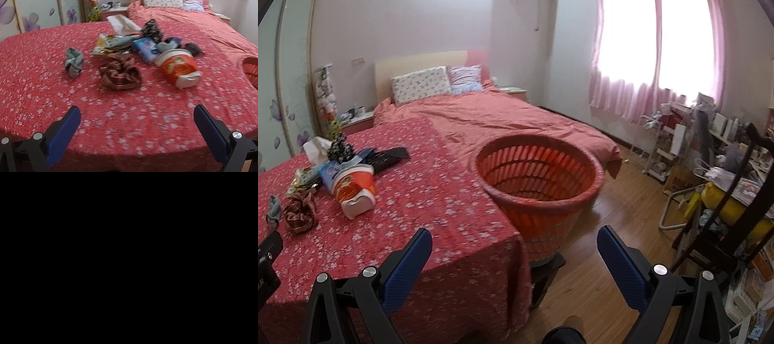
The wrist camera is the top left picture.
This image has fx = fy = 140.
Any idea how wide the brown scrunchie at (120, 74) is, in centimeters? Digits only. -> 7.9
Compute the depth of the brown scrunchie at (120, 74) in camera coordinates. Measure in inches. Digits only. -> 10.4
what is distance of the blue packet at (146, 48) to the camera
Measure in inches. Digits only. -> 13.5
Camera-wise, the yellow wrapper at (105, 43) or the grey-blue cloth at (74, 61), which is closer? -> grey-blue cloth
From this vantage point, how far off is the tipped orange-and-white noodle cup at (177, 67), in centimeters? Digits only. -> 25.8
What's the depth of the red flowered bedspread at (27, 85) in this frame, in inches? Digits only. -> 10.1
